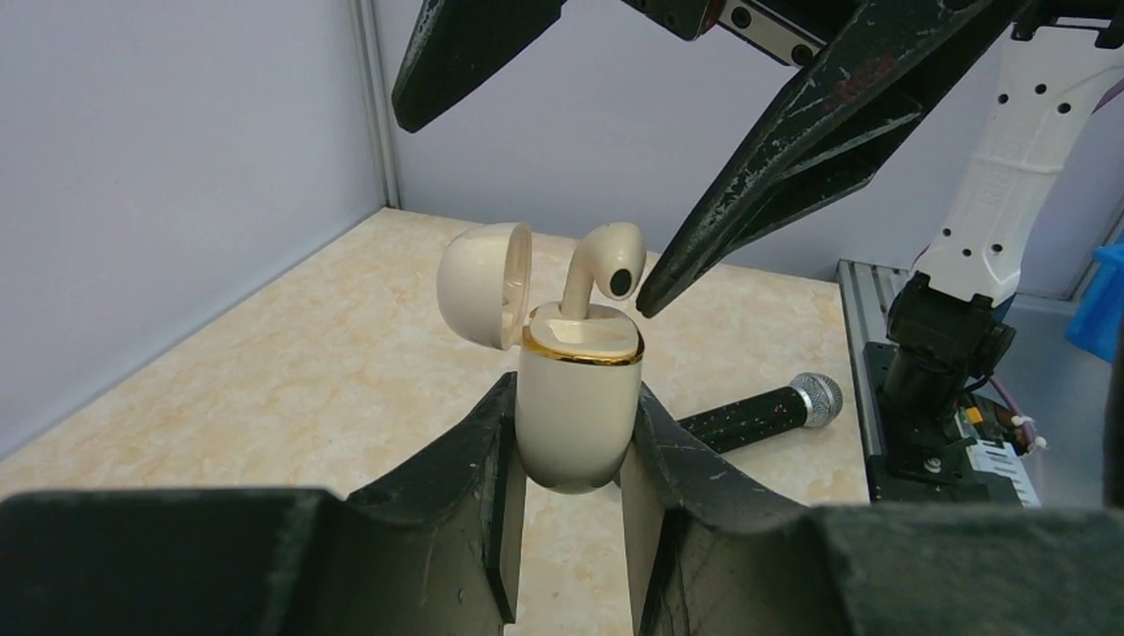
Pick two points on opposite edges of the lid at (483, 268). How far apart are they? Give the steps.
True span ≈ 2.0 cm
Endpoints: (478, 342), (487, 225)
Span in pixels = √((487 - 478)² + (342 - 225)²) = 117 px
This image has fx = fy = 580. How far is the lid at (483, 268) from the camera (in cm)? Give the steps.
Distance from the camera = focal length · true span / span in pixels = 580 · 2.0 / 117 = 9.9 cm
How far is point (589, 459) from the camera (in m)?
0.098
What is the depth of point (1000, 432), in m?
0.537
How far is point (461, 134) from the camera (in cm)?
90.2
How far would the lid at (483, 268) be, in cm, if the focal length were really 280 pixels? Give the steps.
Distance from the camera = focal length · true span / span in pixels = 280 · 2.0 / 117 = 4.8 cm
